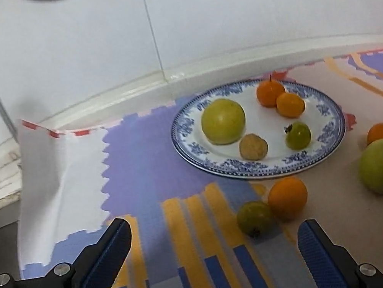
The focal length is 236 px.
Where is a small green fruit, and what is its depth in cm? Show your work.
Position in the image: (253, 218)
Endpoints: (238, 227), (270, 208)
Size in the image = √((270 - 238)² + (227 - 208)²) = 37 px
Actual size ≈ 2.7 cm
Depth = focal length × actual size / size in the image = 236 × 2.7 / 37 = 17.2 cm
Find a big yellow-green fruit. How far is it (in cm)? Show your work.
Position in the image: (222, 121)
Endpoints: (223, 97), (223, 145)
Size in the image = 145 - 97 = 48 px
Actual size ≈ 5.2 cm
Depth = focal length × actual size / size in the image = 236 × 5.2 / 48 = 25.6 cm
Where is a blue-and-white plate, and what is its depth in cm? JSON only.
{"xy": [333, 142], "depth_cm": 22.5}
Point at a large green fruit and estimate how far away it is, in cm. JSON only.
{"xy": [381, 165], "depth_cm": 16.1}
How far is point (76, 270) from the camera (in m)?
0.07
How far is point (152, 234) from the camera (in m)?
0.19
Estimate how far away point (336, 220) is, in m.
0.17
